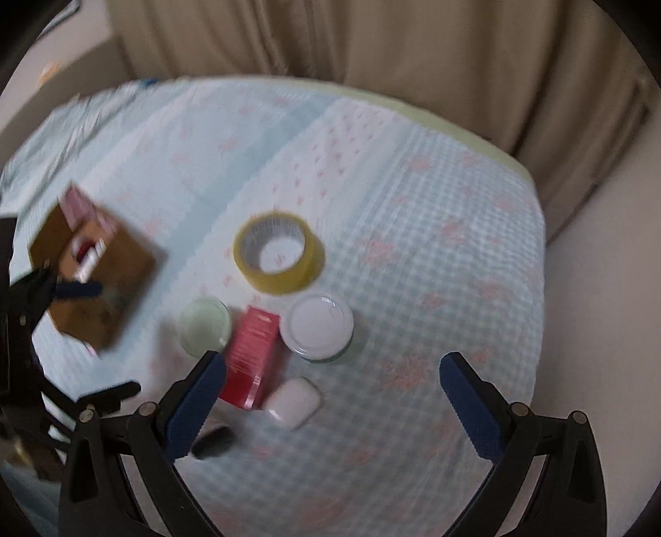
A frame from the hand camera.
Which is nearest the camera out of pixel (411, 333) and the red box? red box
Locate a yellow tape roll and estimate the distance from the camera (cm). (279, 252), 31.3cm
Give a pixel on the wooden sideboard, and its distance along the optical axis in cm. Not in view
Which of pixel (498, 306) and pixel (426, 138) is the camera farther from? pixel (426, 138)
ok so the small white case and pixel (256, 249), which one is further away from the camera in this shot pixel (256, 249)
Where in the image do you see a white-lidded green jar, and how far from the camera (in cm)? (318, 326), 23.1cm
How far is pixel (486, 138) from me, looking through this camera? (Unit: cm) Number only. 48.9
